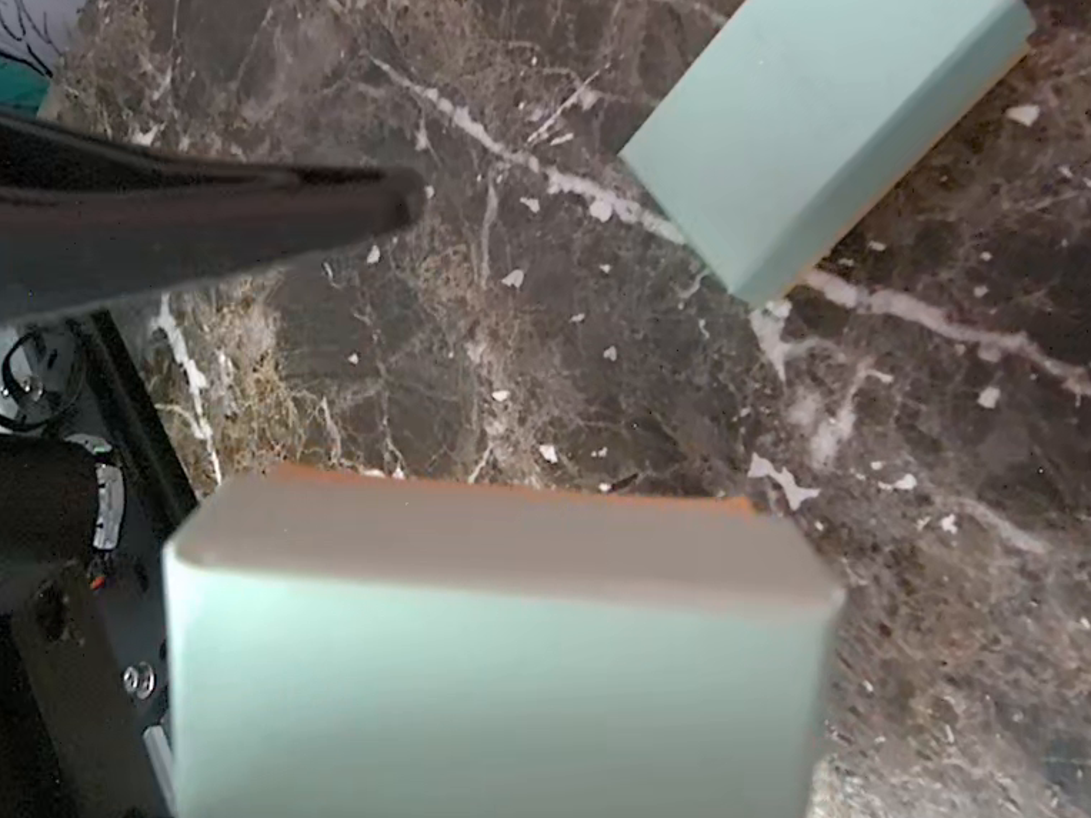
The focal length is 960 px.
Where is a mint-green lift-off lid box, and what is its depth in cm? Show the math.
Position in the image: (874, 36)
Edges: (728, 21), (907, 170)
Size in the image = √((907 − 728)² + (170 − 21)²) = 233 px
Actual size ≈ 5.4 cm
Distance = focal length × actual size ÷ size in the image = 960 × 5.4 ÷ 233 = 22.2 cm
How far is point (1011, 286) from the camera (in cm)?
21.2
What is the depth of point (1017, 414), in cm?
20.7
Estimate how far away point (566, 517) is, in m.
0.085
